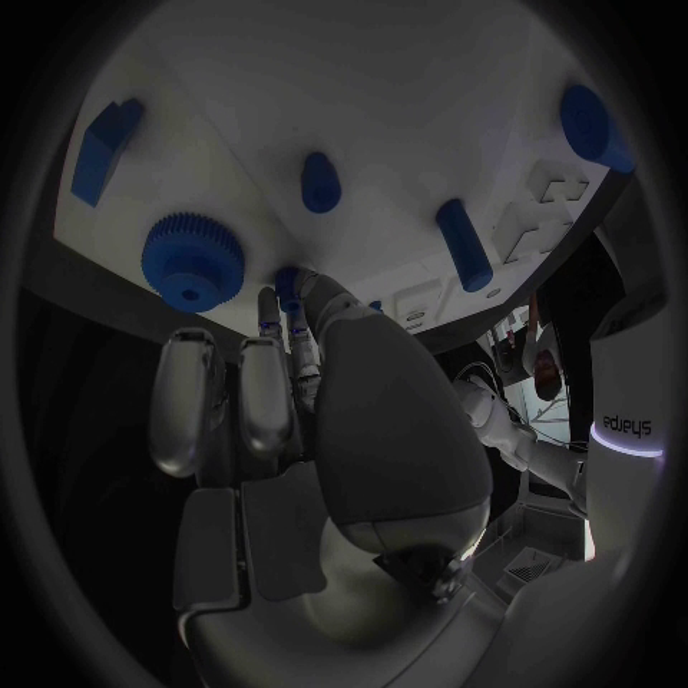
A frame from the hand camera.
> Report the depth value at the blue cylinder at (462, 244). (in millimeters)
77 mm
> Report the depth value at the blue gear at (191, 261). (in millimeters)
74 mm
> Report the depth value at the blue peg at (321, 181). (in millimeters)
50 mm
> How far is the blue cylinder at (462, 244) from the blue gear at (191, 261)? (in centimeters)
13.1 cm
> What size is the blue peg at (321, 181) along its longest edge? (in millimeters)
18 mm
